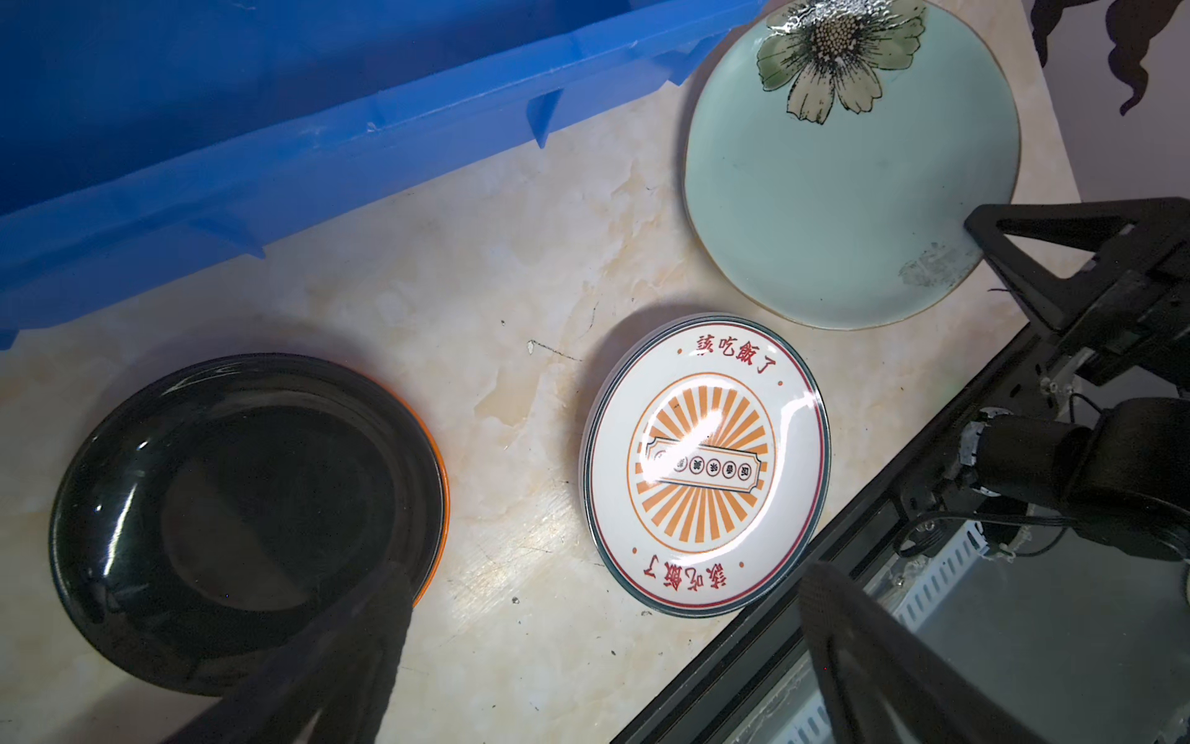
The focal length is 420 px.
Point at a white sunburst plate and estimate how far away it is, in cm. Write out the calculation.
Position in the image: (704, 460)
Endpoints: (698, 316), (713, 614)
Size in pixels = sqrt((713 - 698)^2 + (614 - 316)^2) = 298 px
Actual size ≈ 18.2 cm
Distance = focal length * actual size / size in pixels = 420 * 18.2 / 298 = 25.7 cm
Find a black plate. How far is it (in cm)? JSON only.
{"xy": [262, 476], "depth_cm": 20.6}
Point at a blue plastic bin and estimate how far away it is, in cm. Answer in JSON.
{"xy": [200, 125], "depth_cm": 19.6}
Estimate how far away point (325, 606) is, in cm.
21.5
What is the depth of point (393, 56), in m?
0.219
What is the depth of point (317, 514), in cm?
21.4
